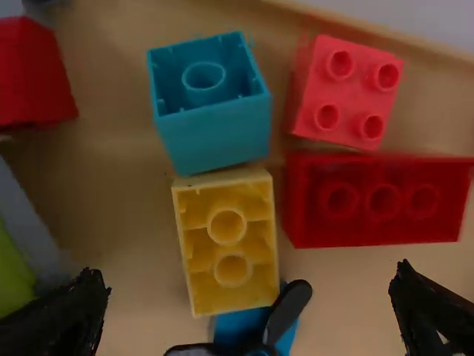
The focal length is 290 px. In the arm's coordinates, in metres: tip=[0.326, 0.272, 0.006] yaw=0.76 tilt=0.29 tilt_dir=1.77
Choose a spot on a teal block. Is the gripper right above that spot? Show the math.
Teal block: at (210, 126)
Spot straight below the gripper: (240, 270)
Offset right in the picture ≈ -0.010 m
Offset up in the picture ≈ 0.051 m
Picture right, in the arm's axes = (cos(yaw), sin(yaw)) = (cos(0.76), sin(0.76)) = (0.725, 0.689)
Picture up, in the arm's axes = (-sin(yaw), cos(yaw)) = (-0.689, 0.725)
Move = offset right · picture right + offset up · picture up = -0.010 · (0.725, 0.689) + 0.051 · (-0.689, 0.725) = (-0.042, 0.030) m
Goal = tip + move = (0.326, 0.272) + (-0.042, 0.030) = (0.284, 0.302) m
Distance to move = √((-0.042)² + 0.030²) = 0.052 m
Lined up (within 0.02 m)? 0.052 ≥ 0.02, so no
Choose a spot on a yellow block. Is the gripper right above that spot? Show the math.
Yellow block: at (226, 240)
Spot straight below the gripper: (240, 270)
Offset right in the picture ≈ -0.005 m
Offset up in the picture ≈ 0.012 m
Picture right, in the arm's axes = (cos(yaw), sin(yaw)) = (cos(0.76), sin(0.76)) = (0.725, 0.689)
Picture up, in the arm's axes = (-sin(yaw), cos(yaw)) = (-0.689, 0.725)
Move = offset right · picture right + offset up · picture up = -0.005 · (0.725, 0.689) + 0.012 · (-0.689, 0.725) = (-0.012, 0.005) m
Goal = tip + move = (0.326, 0.272) + (-0.012, 0.005) = (0.314, 0.277) m
Distance to move = √((-0.012)² + 0.005²) = 0.013 m
Lined up (within 0.02 m)? 0.013 < 0.02, so yes
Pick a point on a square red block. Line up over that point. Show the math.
Square red block: at (346, 93)
Spot straight below the gripper: (240, 270)
Offset right in the picture ≈ 0.036 m
Offset up in the picture ≈ 0.061 m
Picture right, in the arm's axes = (cos(yaw), sin(yaw)) = (cos(0.76), sin(0.76)) = (0.725, 0.689)
Picture up, in the arm's axes = (-sin(yaw), cos(yaw)) = (-0.689, 0.725)
Move = offset right · picture right + offset up · picture up = 0.036 · (0.725, 0.689) + 0.061 · (-0.689, 0.725) = (-0.016, 0.069) m
Goal = tip + move = (0.326, 0.272) + (-0.016, 0.069) = (0.310, 0.341) m
Distance to move = √((-0.016)² + 0.069²) = 0.071 m
Lined up before the move (within 0.02 m)? 0.071 ≥ 0.02, so no
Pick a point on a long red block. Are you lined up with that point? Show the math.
Long red block: at (378, 201)
Spot straight below the gripper: (240, 270)
Offset right in the picture ≈ 0.053 m
Offset up in the picture ≈ 0.023 m
Picture right, in the arm's axes = (cos(yaw), sin(yaw)) = (cos(0.76), sin(0.76)) = (0.725, 0.689)
Picture up, in the arm's axes = (-sin(yaw), cos(yaw)) = (-0.689, 0.725)
Move = offset right · picture right + offset up · picture up = 0.053 · (0.725, 0.689) + 0.023 · (-0.689, 0.725) = (0.023, 0.053) m
Goal = tip + move = (0.326, 0.272) + (0.023, 0.053) = (0.349, 0.325) m
Distance to move = √(0.023² + 0.053²) = 0.058 m
Lined up (within 0.02 m)? 0.058 ≥ 0.02, so no
